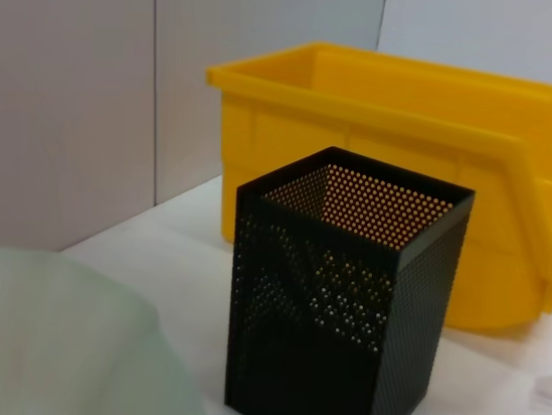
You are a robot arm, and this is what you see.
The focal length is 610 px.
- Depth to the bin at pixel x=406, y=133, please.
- Roughly 31.0 centimeters.
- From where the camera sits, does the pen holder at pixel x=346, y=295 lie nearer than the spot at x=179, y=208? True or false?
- True.
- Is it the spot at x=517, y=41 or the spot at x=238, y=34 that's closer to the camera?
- The spot at x=238, y=34.
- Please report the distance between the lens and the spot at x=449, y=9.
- Roughly 69.5 centimeters.
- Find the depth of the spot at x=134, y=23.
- Roughly 38.5 centimeters.
